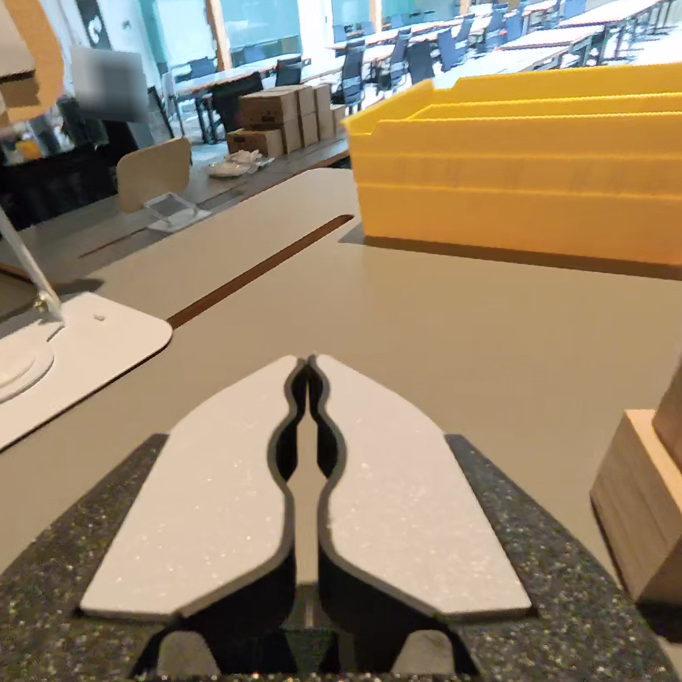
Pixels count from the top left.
Roughly how far is point (124, 386) from point (255, 250) in the actual scene?
Options: 4.4 inches | 8.8 inches
8.8 inches

Roughly how far is point (385, 141) from point (220, 291) in the actual scene?
Options: 7.4 inches | 3.8 inches
7.4 inches

Roughly how far is point (431, 640) from point (72, 475) in the actual scene?
Options: 6.2 inches | 9.5 inches | 14.7 inches
9.5 inches

From the camera, how far is point (124, 386)?
Options: 8.3 inches | 11.9 inches | 17.1 inches
11.9 inches

Who is nearer to the camera, point (220, 291) or point (72, 475)?
Options: point (72, 475) | point (220, 291)
point (72, 475)

What depth would a depth sensor at the camera report for point (621, 132)?
Options: 13.4 inches | 3.4 inches | 1.7 inches | 6.7 inches
13.4 inches

Out of point (431, 640) and point (385, 141), which is closer in?
Options: point (431, 640) | point (385, 141)
point (431, 640)

What's the distance to point (255, 250) from the camera position?
Options: 19.0 inches | 35.9 inches | 67.8 inches
19.0 inches

